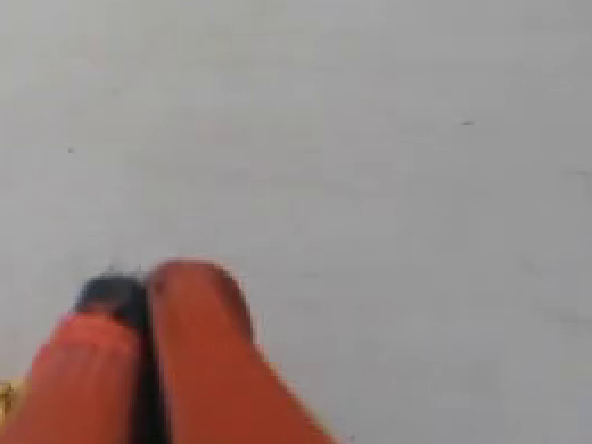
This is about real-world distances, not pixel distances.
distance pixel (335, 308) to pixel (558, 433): 0.066 m
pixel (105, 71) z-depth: 0.360 m
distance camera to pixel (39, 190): 0.352 m
